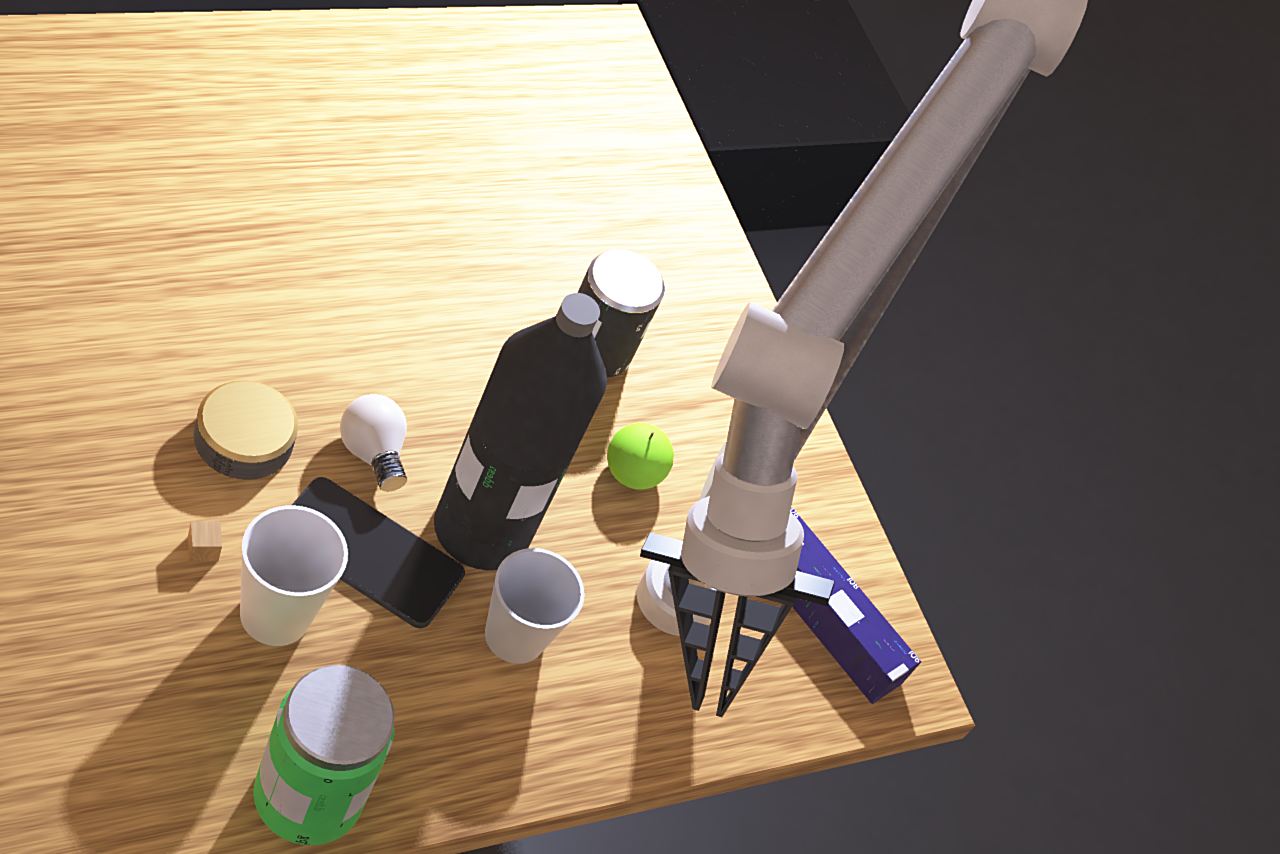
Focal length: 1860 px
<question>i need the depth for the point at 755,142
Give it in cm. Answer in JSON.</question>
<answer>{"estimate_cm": 307}</answer>
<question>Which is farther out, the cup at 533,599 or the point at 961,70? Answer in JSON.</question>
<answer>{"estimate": "cup at 533,599"}</answer>
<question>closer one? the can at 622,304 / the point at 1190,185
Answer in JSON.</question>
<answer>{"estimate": "can at 622,304"}</answer>
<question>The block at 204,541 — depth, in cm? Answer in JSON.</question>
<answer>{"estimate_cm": 152}</answer>
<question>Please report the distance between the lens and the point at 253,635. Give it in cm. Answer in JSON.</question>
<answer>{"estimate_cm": 150}</answer>
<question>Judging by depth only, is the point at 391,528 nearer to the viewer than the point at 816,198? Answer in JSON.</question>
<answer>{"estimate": true}</answer>
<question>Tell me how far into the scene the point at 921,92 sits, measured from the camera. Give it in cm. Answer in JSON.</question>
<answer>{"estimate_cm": 365}</answer>
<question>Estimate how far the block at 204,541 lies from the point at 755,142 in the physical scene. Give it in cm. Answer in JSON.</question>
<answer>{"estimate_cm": 174}</answer>
